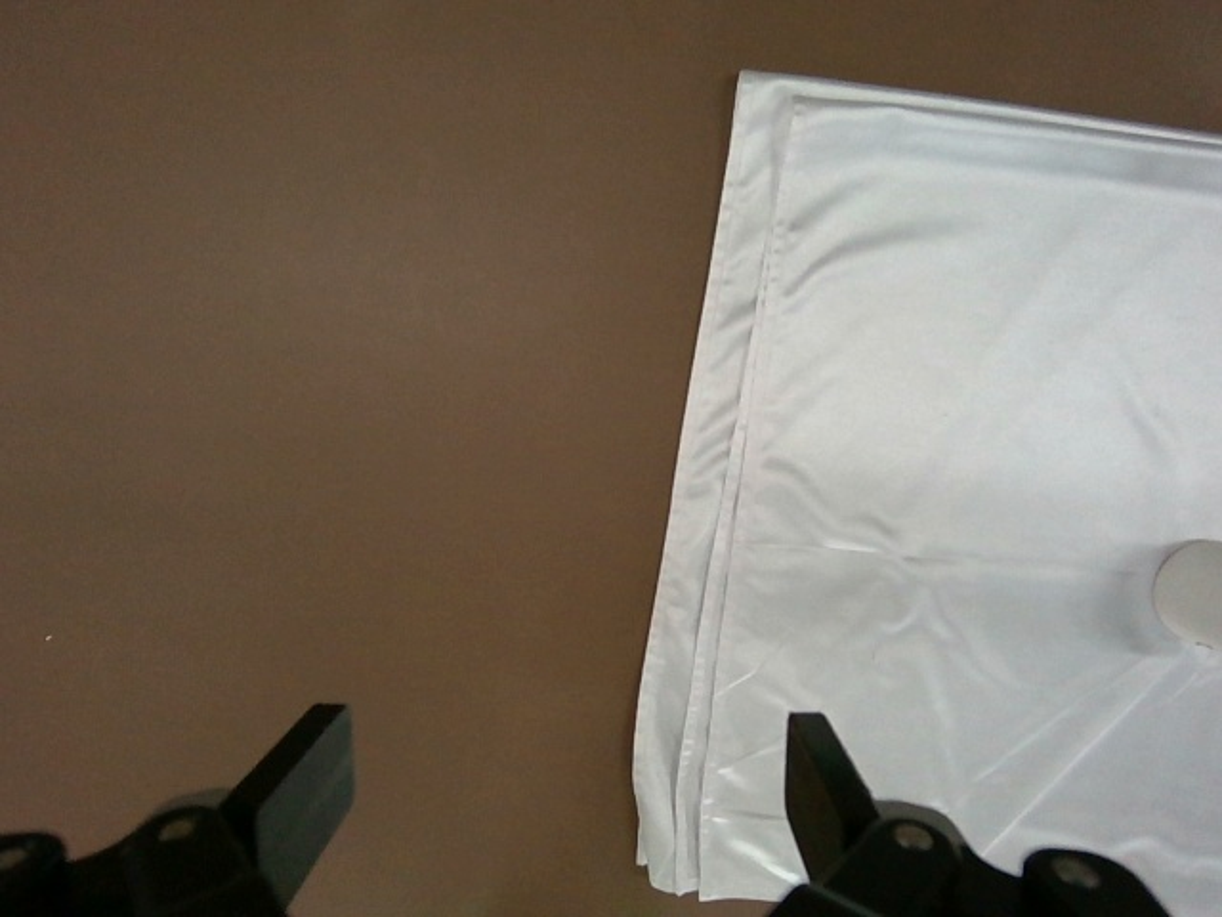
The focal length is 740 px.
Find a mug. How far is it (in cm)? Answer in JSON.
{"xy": [1188, 597], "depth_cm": 61.0}
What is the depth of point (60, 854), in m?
0.104
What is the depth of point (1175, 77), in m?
0.570
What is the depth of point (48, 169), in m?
0.586
